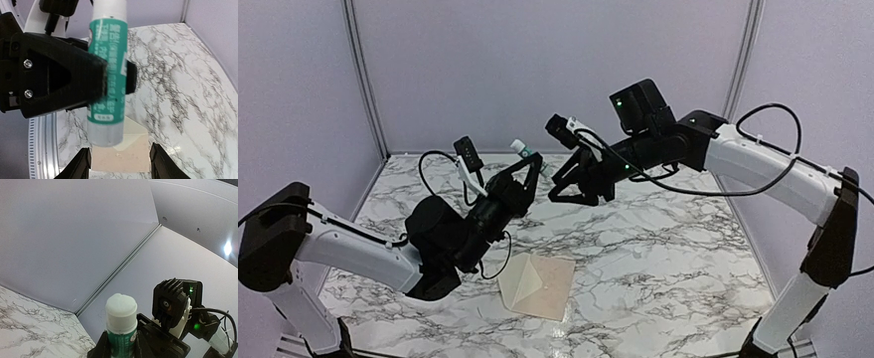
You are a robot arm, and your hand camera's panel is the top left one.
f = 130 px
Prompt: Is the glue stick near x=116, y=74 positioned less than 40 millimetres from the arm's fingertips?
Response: No

